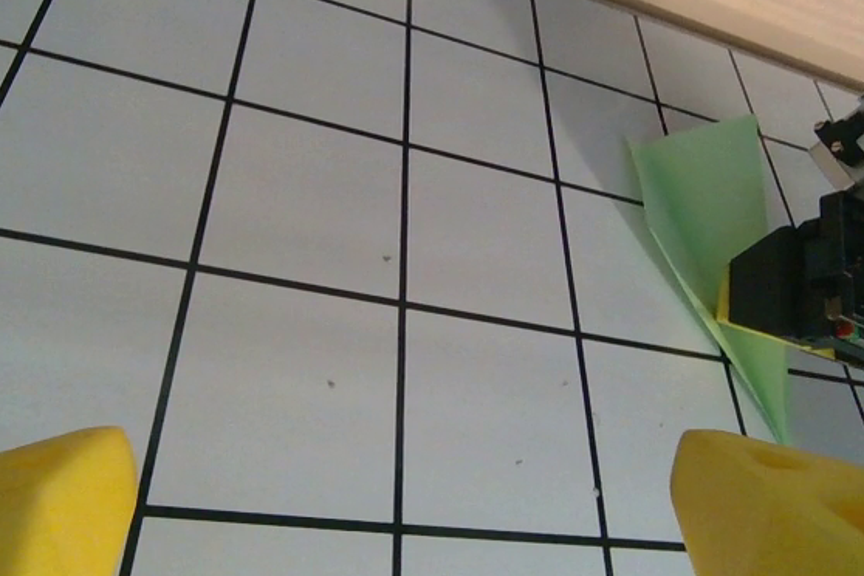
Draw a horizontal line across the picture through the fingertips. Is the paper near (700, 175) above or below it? Above.
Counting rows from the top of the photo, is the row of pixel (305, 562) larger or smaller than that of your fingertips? Larger.
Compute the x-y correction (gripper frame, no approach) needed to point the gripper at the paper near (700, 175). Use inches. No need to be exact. Right by 8 inches and down by 3 inches.
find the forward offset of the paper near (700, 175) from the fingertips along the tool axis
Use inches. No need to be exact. 13 inches.
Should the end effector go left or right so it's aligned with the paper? Right.
